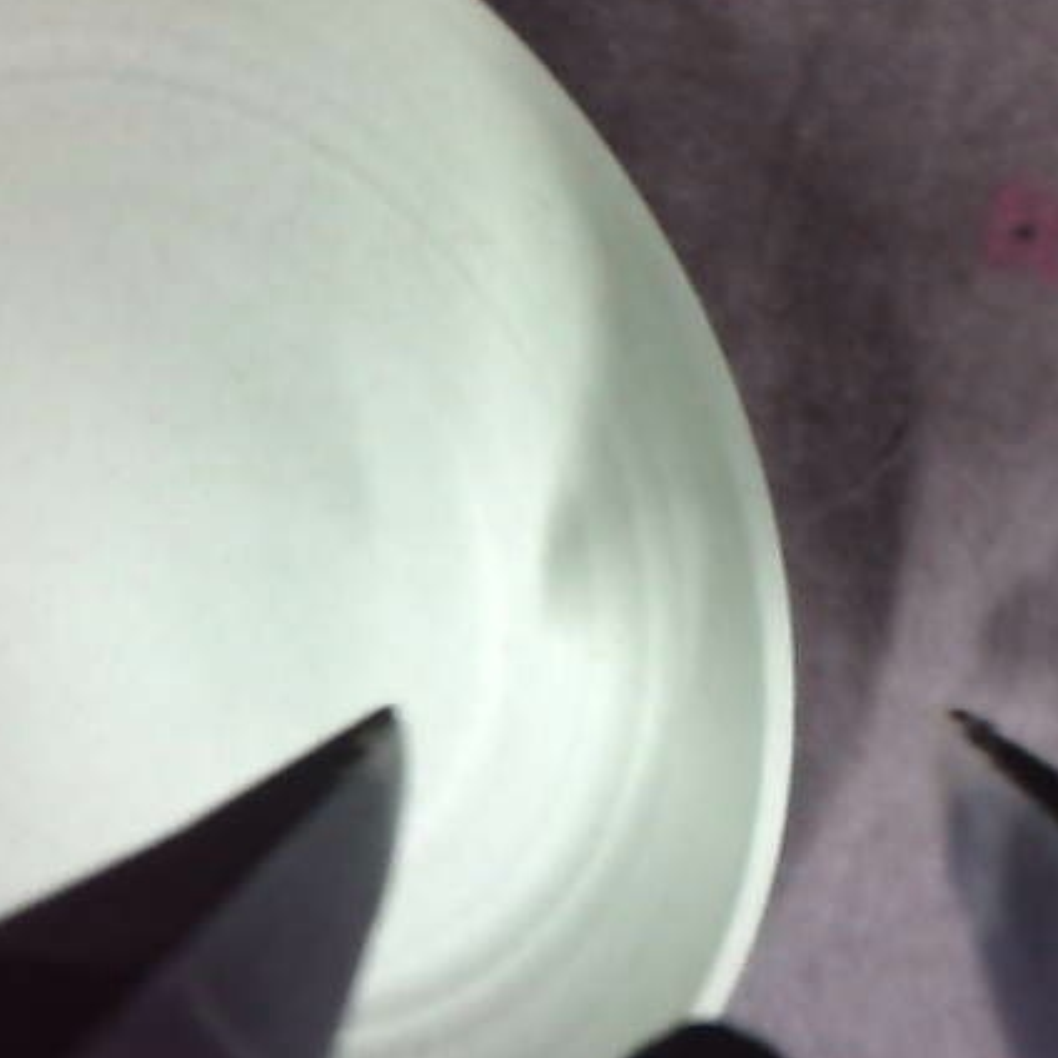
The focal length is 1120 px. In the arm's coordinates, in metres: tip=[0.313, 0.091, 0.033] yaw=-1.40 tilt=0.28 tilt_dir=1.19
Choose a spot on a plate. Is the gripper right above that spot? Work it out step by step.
Plate: pixel (305, 397)
Going straight down, the gripper lands at: (733, 658)
Error right in the picture ≈ -0.064 m
Error up in the picture ≈ 0.035 m
Picture right, in the arm's axes = (cos(yaw), sin(yaw)) = (cos(-1.40), sin(-1.40)) = (0.170, -0.985)
Picture up, in the arm's axes = (-sin(yaw), cos(yaw)) = (0.985, 0.170)
Move = error right · picture right + error up · picture up = -0.064 · (0.170, -0.985) + 0.035 · (0.985, 0.170) = (0.024, 0.069) m
Target = tip + move = (0.313, 0.091) + (0.024, 0.069) = (0.337, 0.160) m
Length of the move = √(0.024² + 0.069²) = 0.073 m
Lined up (within 0.02 m)? 0.073 ≥ 0.02, so no
